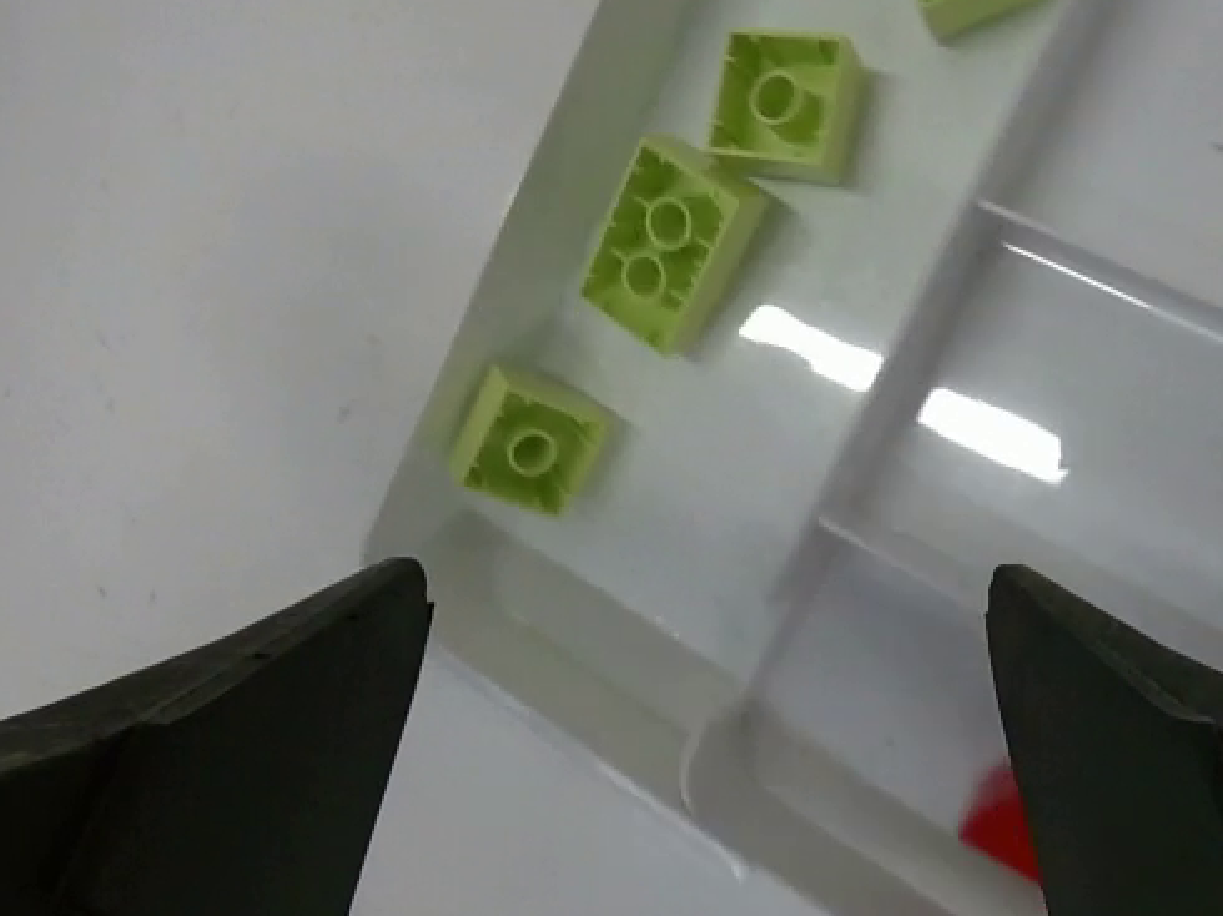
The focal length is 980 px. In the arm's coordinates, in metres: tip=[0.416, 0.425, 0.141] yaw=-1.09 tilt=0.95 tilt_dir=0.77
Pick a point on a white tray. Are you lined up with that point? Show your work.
White tray: at (532, 218)
Spot straight below the gripper: (877, 547)
Offset right in the picture ~ -0.082 m
Offset up in the picture ~ 0.085 m
Picture right, in the arm's axes = (cos(yaw), sin(yaw)) = (cos(-1.09), sin(-1.09)) = (0.462, -0.887)
Picture up, in the arm's axes = (-sin(yaw), cos(yaw)) = (0.887, 0.462)
Move = offset right * picture right + offset up * picture up = -0.082 * (0.462, -0.887) + 0.085 * (0.887, 0.462) = (0.038, 0.112) m
Goal = tip + move = (0.416, 0.425) + (0.038, 0.112) = (0.454, 0.537) m
Distance to move = sqrt(0.038**2 + 0.112**2) = 0.118 m
Lined up (within 0.02 m)? 0.118 >= 0.02, so no
